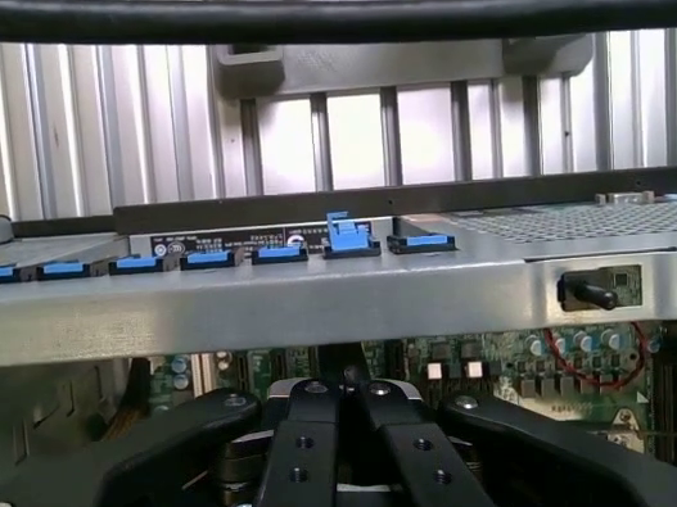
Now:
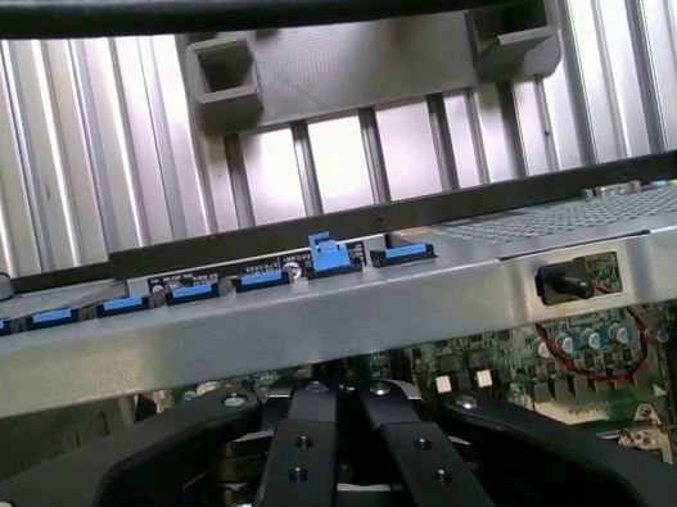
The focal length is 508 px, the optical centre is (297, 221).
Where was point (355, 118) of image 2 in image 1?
[376, 96]
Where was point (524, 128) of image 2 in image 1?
[545, 125]
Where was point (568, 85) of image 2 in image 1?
[594, 86]
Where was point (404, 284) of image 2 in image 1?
[427, 275]
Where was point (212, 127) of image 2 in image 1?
[230, 90]
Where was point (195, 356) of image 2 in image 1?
[210, 325]
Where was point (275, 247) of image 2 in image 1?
[283, 218]
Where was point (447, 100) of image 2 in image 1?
[471, 88]
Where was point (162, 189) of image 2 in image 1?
[173, 147]
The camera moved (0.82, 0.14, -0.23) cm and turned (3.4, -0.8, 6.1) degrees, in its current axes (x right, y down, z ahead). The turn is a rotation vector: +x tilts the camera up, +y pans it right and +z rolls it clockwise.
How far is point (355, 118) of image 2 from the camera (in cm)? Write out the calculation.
In image 1: (376, 96)
Lens distortion: small
Without the rotation = (376, 96) rotated by (-3.4, 0.8, -6.1) degrees = (370, 119)
Shift in x = 370 - 355 = 15 px
Pixels from centre = 370 - 297 = 73 px
Depth = (focal length * move right - pixels from centre * move ahead) / shift = (508 * 0.82 - 73 * (-0.23)) / 15 = (416.56 - (-16.79)) / 15 = 433.35 / 15 = 28.9 cm
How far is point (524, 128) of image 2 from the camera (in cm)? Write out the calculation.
In image 1: (545, 125)
Lens distortion: small
Without the rotation = (545, 125) rotated by (-3.4, 0.8, -6.1) degrees = (541, 129)
Shift in x = 541 - 524 = 17 px
Pixels from centre = 541 - 297 = 244 px
Depth = (focal length * move right - pixels from centre * move ahead) / shift = (508 * 0.82 - 244 * (-0.23)) / 17 = (416.56 - (-56.12)) / 17 = 472.68 / 17 = 27.8 cm
